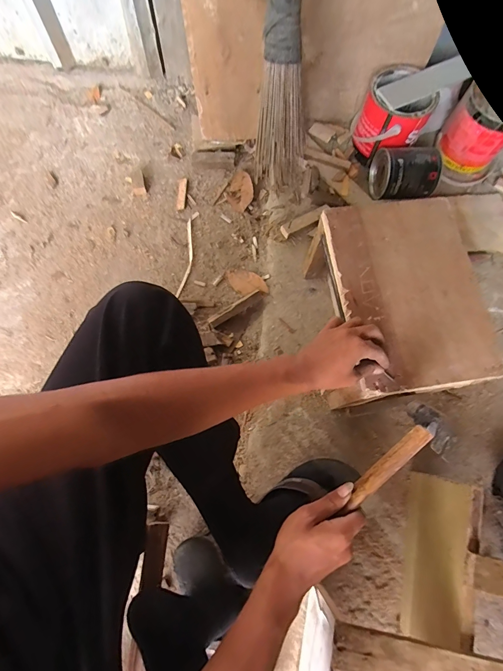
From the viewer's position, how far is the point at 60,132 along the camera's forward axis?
0.929 m

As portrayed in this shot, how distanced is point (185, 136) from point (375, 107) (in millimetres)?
486

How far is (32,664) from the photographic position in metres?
0.293

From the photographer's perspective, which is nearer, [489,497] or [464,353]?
[464,353]

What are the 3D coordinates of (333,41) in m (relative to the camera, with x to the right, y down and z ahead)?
(0.183, -0.656, 0.763)

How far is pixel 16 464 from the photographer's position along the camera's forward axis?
10.01 inches

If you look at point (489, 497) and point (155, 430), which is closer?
point (155, 430)

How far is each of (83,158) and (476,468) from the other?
1.187 metres

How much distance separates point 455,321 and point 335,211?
0.866ft

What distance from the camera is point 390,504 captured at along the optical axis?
0.641 meters

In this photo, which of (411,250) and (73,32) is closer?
(411,250)

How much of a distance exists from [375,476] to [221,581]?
390 millimetres

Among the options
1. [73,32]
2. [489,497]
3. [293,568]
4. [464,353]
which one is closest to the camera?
[293,568]

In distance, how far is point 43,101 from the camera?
956 millimetres

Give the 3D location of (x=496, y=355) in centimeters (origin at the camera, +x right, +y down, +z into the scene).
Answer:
(37.0, 3.0, 51.8)

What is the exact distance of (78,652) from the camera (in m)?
0.304

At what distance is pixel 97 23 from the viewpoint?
35.69 inches

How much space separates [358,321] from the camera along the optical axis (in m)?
0.482

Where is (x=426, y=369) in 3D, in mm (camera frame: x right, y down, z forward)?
(260, 50, 508)

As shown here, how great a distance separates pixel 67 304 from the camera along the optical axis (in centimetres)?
78.0

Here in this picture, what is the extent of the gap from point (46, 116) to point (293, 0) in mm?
740

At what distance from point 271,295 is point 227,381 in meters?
0.428

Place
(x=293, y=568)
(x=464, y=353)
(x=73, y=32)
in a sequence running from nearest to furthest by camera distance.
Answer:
1. (x=293, y=568)
2. (x=464, y=353)
3. (x=73, y=32)
